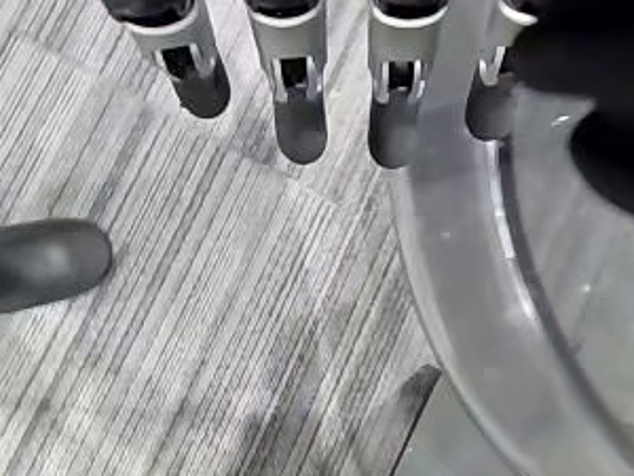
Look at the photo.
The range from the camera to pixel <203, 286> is 56.7 cm.
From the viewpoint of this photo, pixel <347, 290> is 59.2 cm away.
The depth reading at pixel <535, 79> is 6.9 cm.
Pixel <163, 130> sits 56.5 cm from the camera.
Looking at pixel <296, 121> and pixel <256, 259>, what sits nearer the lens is pixel <296, 121>.
